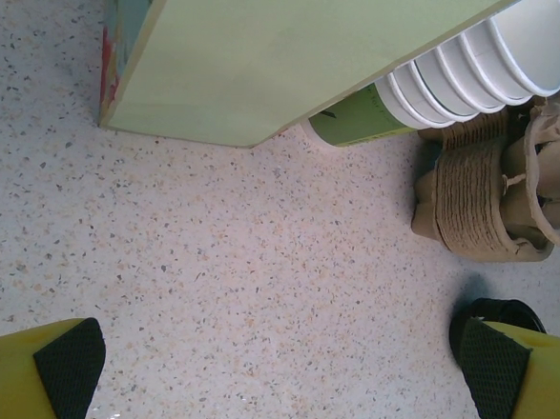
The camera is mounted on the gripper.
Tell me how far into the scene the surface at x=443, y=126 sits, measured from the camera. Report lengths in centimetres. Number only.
24.1
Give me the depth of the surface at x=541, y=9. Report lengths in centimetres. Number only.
21.5
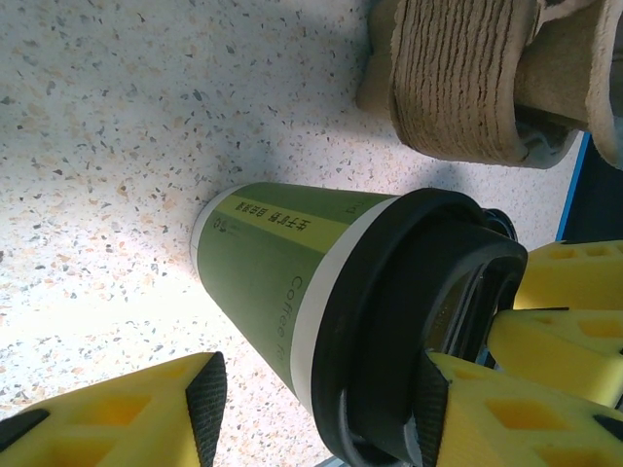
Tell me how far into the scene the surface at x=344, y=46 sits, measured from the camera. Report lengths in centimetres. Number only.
21.2
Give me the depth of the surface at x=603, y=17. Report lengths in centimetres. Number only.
11.1
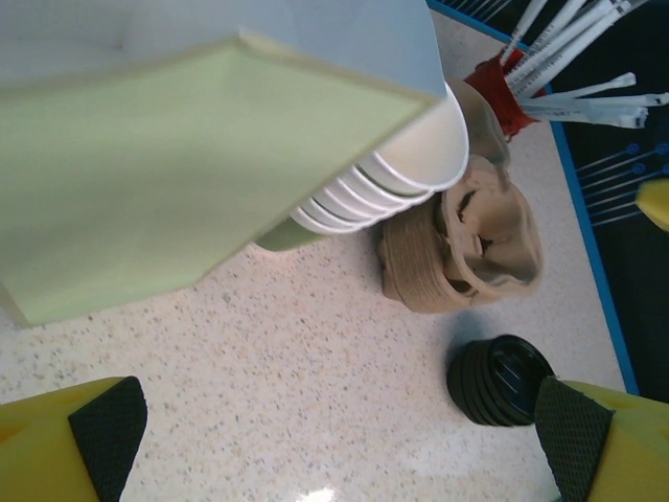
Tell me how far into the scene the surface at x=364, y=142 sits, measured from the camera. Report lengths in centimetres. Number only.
11.8
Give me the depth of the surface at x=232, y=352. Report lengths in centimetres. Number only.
32.5
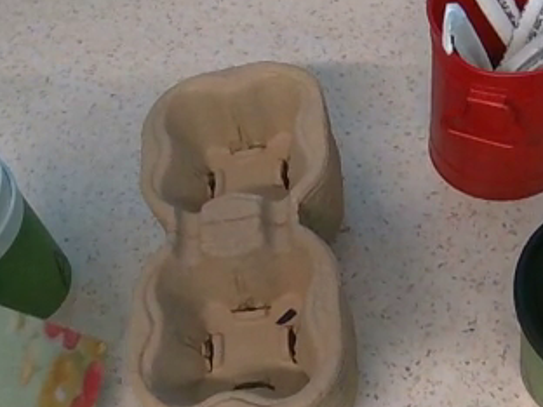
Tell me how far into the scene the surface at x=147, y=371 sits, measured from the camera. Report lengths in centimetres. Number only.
31.7
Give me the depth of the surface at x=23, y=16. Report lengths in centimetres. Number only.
65.4
